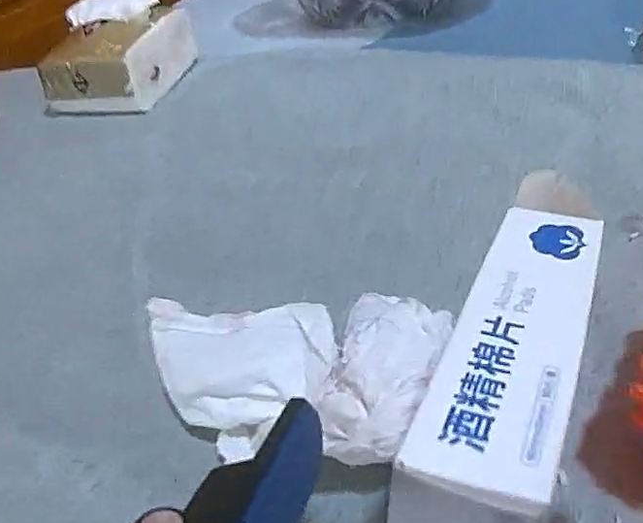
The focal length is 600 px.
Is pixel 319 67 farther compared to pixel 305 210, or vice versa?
pixel 319 67

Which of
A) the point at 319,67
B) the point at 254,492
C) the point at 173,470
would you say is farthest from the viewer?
the point at 319,67

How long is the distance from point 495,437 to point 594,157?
0.732 feet

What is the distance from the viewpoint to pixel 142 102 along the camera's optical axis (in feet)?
1.416

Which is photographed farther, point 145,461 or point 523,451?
point 145,461

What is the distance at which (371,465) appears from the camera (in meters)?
0.175

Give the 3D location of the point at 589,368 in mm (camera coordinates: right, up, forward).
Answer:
(90, -37, 186)

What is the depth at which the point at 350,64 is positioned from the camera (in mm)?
411

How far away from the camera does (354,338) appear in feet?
0.611

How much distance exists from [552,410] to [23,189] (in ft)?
1.236

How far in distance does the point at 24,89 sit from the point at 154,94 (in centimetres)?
21.8

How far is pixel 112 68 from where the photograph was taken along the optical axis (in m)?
0.417

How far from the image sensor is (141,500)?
181 millimetres

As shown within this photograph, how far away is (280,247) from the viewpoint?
27.1 centimetres

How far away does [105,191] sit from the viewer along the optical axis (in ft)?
1.138

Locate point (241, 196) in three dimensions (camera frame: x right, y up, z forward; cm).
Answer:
(-4.3, 3.4, 31.2)

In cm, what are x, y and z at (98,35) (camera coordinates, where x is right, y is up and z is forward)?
(-18.7, 17.3, 42.9)

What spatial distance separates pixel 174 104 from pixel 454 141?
22.3cm

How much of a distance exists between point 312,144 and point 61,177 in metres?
0.178

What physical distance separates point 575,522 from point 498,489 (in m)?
0.068

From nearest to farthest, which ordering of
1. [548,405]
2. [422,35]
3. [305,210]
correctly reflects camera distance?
[548,405] → [305,210] → [422,35]

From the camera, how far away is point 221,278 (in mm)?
261

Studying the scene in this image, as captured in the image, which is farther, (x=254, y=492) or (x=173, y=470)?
(x=173, y=470)
